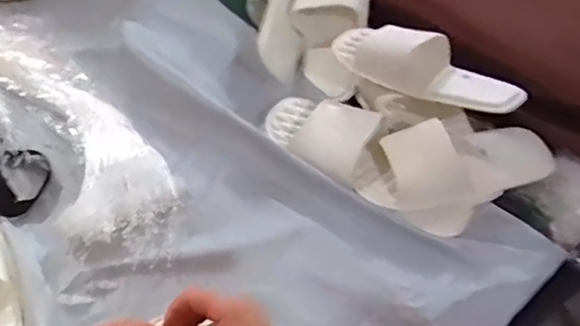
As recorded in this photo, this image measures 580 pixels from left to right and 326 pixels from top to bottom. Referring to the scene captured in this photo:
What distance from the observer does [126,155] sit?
2.208 feet

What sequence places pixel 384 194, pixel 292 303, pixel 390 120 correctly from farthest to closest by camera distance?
1. pixel 390 120
2. pixel 384 194
3. pixel 292 303

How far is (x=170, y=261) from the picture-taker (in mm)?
595

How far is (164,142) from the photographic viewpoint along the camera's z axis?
2.286ft

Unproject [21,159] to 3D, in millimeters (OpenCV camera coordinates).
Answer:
(-330, -5, 650)

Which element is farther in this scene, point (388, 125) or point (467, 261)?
point (388, 125)

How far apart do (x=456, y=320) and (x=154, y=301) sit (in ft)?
1.040

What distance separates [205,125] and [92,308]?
272 millimetres

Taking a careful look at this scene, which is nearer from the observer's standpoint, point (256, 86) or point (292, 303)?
point (292, 303)

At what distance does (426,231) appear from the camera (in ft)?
2.159

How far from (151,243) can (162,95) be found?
0.737ft

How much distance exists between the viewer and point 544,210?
2.250 ft

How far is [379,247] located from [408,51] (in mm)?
253

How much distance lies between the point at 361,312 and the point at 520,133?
31.2cm

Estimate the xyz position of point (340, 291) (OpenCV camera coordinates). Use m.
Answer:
(0.053, 0.139, 0.601)

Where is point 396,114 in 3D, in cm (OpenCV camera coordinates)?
(13.7, -6.2, 76.5)

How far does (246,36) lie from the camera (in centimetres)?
88.5

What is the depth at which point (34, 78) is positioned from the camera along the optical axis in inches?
28.30

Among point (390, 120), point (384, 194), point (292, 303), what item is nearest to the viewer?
point (292, 303)

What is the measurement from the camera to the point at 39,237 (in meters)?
0.596

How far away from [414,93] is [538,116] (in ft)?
0.492

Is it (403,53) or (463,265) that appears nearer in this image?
(463,265)

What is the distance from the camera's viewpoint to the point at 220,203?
2.227 feet
